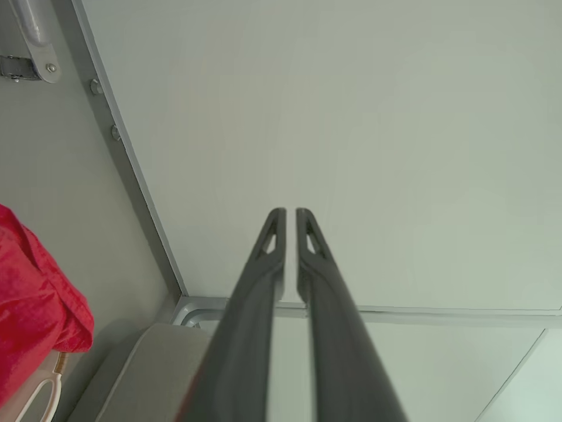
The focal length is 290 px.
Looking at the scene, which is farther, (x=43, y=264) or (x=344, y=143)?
(x=344, y=143)

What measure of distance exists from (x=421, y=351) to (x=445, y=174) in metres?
0.618

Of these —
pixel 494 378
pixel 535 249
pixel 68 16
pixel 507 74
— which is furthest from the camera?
pixel 494 378

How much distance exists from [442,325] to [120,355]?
85.1 cm

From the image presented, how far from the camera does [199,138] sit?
2.021ft

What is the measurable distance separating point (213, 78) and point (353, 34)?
266 millimetres

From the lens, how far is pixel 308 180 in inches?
25.33

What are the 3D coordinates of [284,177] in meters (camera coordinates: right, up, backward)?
(0.010, 0.077, -0.646)

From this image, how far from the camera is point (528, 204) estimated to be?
585 millimetres

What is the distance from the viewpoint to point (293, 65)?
20.26 inches

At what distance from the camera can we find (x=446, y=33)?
0.444 metres

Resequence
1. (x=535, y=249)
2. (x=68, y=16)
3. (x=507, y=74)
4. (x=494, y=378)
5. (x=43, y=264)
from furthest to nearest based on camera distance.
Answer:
(x=494, y=378) → (x=535, y=249) → (x=68, y=16) → (x=507, y=74) → (x=43, y=264)

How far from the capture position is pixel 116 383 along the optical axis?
23.21 inches

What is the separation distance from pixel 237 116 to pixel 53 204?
394mm

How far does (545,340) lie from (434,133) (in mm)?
741

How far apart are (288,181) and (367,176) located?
0.564 ft

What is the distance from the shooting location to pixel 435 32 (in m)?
0.446

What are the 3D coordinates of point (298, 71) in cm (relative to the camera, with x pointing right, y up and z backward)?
(3.3, 25.8, -51.9)

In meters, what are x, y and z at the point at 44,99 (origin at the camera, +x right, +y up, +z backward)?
(-0.441, 0.207, -0.512)

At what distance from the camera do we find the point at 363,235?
2.316 ft

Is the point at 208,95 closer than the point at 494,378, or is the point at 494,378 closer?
the point at 208,95

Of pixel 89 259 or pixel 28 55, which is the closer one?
pixel 28 55

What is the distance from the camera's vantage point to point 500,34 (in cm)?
43.1
